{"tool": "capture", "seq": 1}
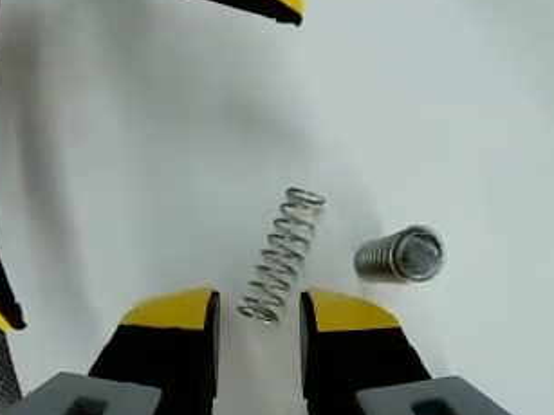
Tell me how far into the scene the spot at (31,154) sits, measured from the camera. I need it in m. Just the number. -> 0.159
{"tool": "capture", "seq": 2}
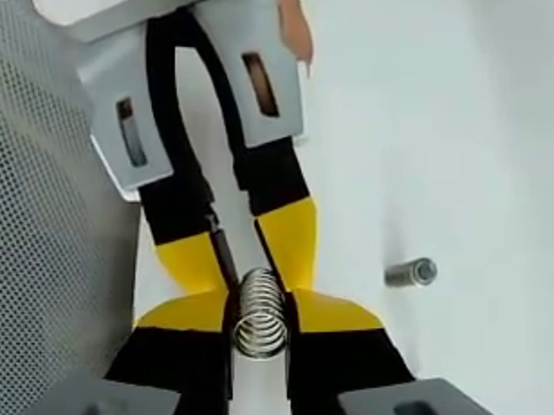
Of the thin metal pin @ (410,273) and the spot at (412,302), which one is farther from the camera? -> spot at (412,302)
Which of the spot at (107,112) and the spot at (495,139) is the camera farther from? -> spot at (495,139)
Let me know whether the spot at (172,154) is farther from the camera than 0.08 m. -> Yes.
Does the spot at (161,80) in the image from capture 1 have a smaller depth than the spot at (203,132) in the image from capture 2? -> Yes.
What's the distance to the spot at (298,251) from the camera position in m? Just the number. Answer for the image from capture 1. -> 0.146
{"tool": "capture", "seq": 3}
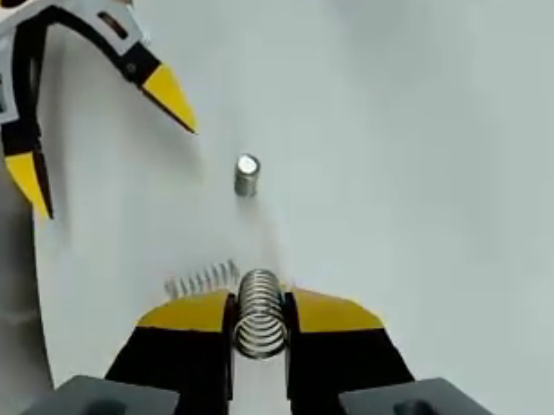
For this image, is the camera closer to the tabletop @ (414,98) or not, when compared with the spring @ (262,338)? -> No.
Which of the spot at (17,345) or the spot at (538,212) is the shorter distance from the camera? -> spot at (17,345)
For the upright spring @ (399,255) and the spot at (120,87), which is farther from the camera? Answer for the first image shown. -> spot at (120,87)
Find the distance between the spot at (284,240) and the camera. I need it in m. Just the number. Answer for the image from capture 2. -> 0.133
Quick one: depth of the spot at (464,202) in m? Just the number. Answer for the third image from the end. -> 0.146
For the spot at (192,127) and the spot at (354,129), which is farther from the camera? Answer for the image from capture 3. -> spot at (354,129)
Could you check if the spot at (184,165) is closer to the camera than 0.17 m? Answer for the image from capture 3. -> No.
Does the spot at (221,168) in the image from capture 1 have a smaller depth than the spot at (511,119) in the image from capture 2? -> Yes.
